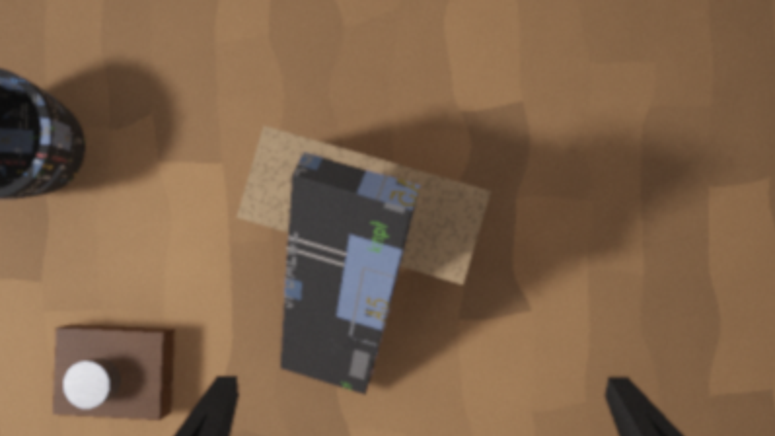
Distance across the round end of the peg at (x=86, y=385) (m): 0.026
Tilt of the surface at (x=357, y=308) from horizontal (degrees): 49
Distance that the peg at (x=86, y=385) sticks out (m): 0.016
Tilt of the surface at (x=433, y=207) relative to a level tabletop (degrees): 0
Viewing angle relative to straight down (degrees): 4
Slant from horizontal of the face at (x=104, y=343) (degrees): 0
